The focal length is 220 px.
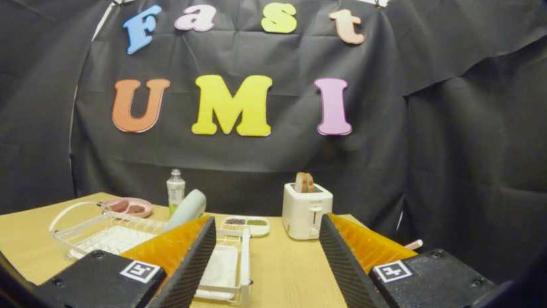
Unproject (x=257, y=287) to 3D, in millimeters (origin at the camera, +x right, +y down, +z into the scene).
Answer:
(-28, 285, 321)

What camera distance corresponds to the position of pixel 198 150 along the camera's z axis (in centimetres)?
89.0

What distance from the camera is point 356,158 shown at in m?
0.945

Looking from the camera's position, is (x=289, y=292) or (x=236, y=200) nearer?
(x=289, y=292)

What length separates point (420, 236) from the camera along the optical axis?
729 millimetres

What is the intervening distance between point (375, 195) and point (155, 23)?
61.41 inches

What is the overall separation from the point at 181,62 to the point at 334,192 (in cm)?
100.2

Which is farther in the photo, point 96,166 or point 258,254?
point 96,166

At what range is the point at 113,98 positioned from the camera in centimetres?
83.0

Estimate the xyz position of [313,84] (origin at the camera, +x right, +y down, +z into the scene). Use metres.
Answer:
(0.186, -0.364, 0.933)

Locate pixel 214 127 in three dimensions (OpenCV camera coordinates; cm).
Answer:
(-25.7, -12.6, 90.0)

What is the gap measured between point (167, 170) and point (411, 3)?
153.6 centimetres

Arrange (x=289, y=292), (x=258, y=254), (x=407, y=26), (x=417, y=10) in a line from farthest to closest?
(x=407, y=26), (x=417, y=10), (x=258, y=254), (x=289, y=292)

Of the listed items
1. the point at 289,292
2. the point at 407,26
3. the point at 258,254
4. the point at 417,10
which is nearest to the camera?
the point at 289,292

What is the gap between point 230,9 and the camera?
89.5cm

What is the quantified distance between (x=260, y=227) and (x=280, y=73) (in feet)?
2.449

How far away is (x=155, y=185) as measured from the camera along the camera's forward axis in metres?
0.864

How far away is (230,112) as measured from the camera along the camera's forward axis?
2.964 ft

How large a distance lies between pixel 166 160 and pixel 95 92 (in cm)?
61.6

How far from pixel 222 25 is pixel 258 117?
601 mm

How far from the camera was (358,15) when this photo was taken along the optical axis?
0.940 m

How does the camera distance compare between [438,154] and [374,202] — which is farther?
[374,202]

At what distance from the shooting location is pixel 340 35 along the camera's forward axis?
36.70 inches
